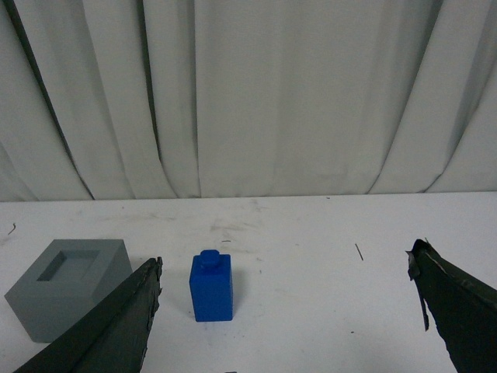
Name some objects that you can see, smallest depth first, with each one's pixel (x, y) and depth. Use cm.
1. blue block: [210, 278], 33.8 cm
2. gray block: [70, 277], 34.8 cm
3. gray curtain: [109, 99], 47.5 cm

